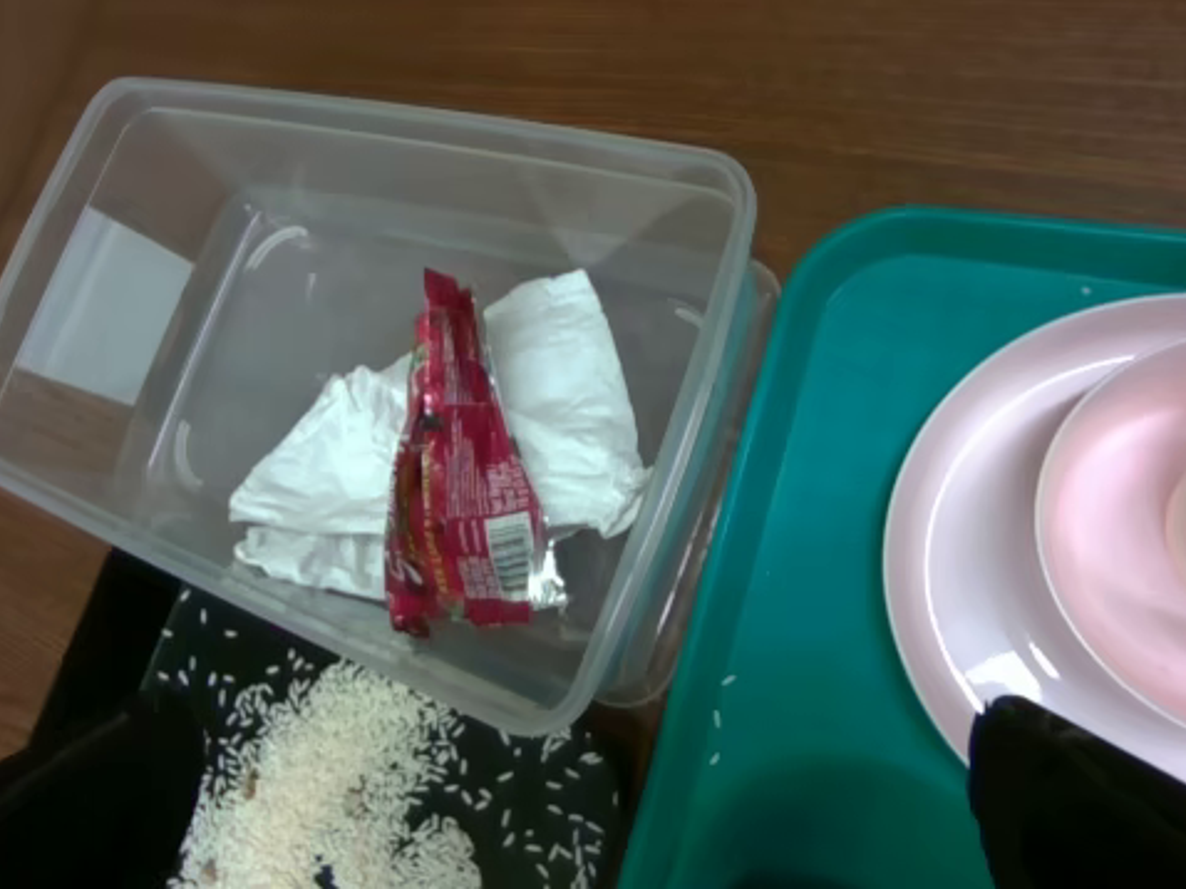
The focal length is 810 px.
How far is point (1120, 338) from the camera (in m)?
0.278
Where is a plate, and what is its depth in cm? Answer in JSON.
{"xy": [961, 594], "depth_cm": 28.0}
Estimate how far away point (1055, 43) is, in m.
0.327
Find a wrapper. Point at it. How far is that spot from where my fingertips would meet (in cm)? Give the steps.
Where the fingertips would meet: at (581, 729), depth ~ 9.5 cm
Wrapper: at (460, 468), depth ~ 30.4 cm
Forward = object depth - fingertip depth = 30.4 - 9.5 = 20.9 cm
Right of the fingertips ~ -4.8 cm
Down from the fingertips ~ -2.5 cm
Total distance = sqrt(forward**2 + right**2 + down**2) = sqrt(20.9**2 + (-4.8)**2 + (-2.5)**2) = 21.6 cm
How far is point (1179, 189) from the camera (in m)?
0.298
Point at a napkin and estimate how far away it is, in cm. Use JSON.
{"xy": [574, 393], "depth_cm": 33.1}
